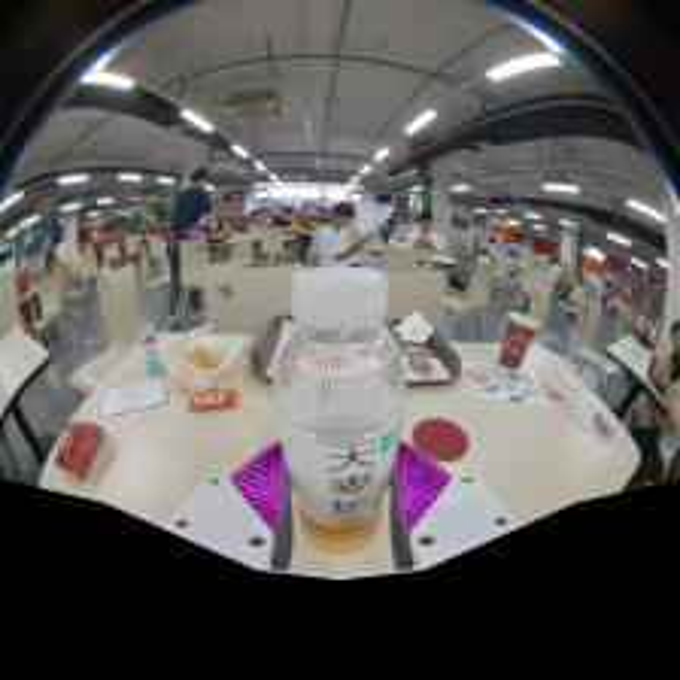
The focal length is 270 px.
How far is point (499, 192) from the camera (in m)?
5.97
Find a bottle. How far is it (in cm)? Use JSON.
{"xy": [338, 384], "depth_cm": 8.9}
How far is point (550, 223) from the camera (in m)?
5.32
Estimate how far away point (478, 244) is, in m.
5.84
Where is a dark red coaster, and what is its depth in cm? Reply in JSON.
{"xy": [441, 441], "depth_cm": 35.1}
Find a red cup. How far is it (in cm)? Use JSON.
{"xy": [520, 329], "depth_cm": 50.9}
